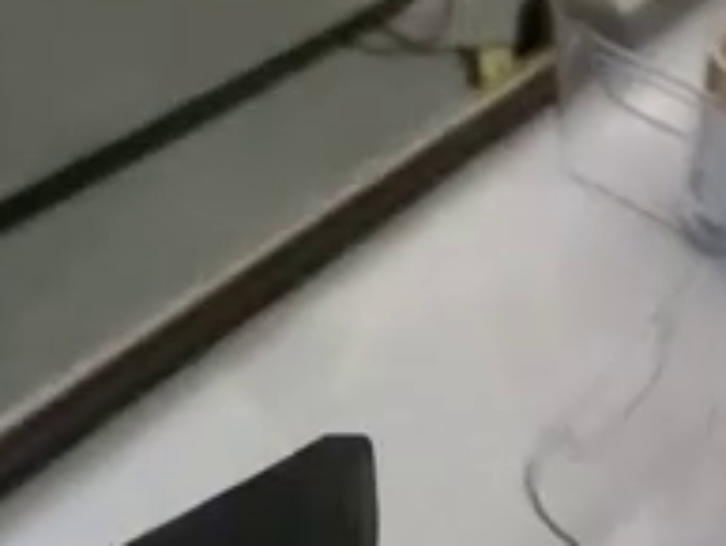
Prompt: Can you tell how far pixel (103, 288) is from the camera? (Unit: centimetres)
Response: Depth: 187.0 centimetres.

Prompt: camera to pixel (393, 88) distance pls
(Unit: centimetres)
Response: Roughly 217.4 centimetres.

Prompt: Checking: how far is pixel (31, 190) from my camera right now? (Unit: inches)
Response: It's roughly 79.7 inches from the lens.

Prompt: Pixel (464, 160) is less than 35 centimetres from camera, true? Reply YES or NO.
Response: NO

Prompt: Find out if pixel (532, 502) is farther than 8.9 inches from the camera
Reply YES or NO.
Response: YES

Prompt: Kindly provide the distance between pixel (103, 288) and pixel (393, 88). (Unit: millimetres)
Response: My estimate is 621 millimetres.

